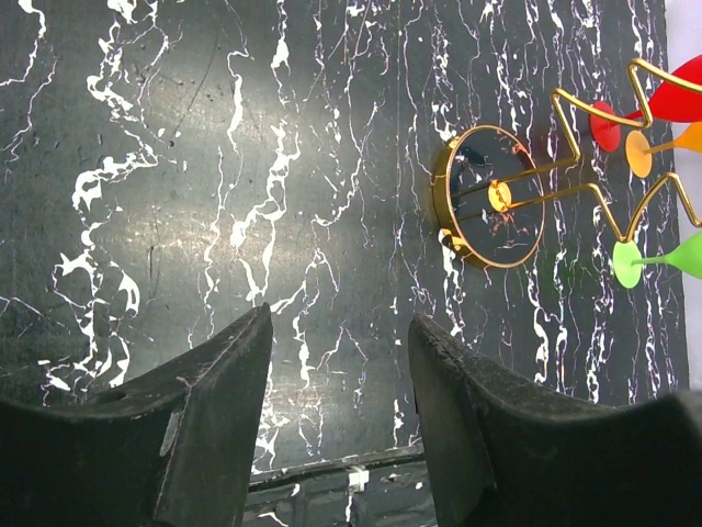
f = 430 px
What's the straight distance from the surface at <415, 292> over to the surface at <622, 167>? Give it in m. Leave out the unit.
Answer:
0.446
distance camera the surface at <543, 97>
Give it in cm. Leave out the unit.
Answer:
55.1
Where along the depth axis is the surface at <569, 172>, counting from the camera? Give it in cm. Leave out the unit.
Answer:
56.6
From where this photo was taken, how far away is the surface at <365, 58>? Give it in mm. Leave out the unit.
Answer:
411
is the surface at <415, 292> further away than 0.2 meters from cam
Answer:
yes
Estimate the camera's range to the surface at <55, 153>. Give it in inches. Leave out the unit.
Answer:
10.9
